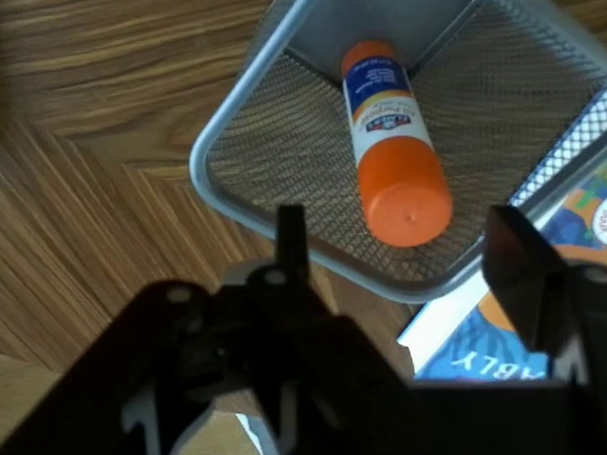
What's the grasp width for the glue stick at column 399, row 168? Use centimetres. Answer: 2.5 cm.
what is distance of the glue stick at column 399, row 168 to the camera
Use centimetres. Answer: 19.2 cm.
